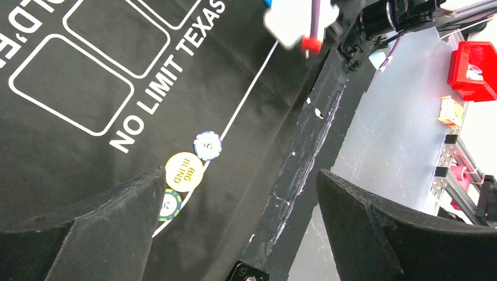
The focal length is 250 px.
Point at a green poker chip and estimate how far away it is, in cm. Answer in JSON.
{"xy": [171, 203], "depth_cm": 31.6}
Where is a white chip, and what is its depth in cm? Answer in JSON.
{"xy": [207, 146], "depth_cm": 34.1}
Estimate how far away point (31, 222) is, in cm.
7.0
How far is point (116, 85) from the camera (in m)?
0.283
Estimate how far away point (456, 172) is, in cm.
74.4
